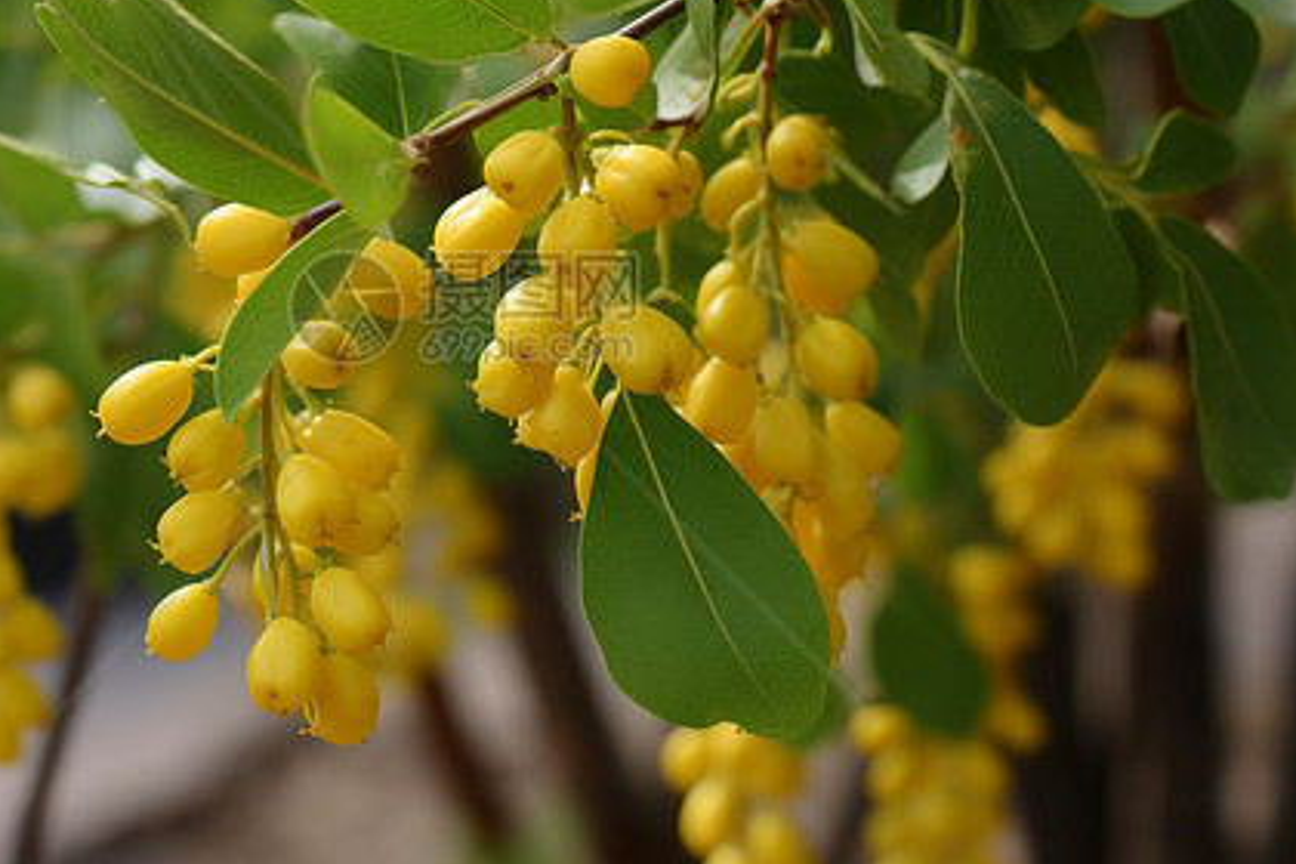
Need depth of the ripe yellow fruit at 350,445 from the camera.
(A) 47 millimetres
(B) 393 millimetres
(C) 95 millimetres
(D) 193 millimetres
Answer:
D
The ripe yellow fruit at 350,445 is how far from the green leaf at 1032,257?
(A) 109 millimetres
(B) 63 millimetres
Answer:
B
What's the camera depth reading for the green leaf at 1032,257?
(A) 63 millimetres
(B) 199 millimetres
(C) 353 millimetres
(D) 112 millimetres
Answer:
B
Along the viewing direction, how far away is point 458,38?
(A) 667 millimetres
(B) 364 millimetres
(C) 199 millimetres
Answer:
C
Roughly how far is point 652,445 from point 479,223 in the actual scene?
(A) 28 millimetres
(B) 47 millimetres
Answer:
A
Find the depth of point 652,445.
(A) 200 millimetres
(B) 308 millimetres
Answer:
A
